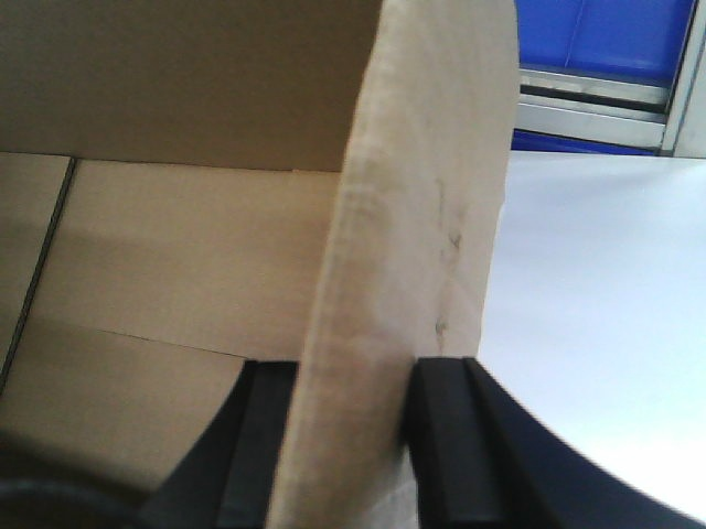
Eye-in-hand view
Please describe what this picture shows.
The picture shows a close view of a cardboard box with a raised edge between two black gripper fingers, beside a white surface with blue panels and silvery metal framing behind it.
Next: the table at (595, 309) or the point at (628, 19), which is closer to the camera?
The table at (595, 309), I think.
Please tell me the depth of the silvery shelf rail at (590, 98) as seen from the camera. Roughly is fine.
731 mm from the camera.
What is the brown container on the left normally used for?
It is normally used for storing or shipping goods.
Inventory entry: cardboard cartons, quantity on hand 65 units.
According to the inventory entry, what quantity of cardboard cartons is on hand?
The quantity on hand is 65 units.
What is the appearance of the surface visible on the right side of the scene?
It is a plain, smooth white surface.
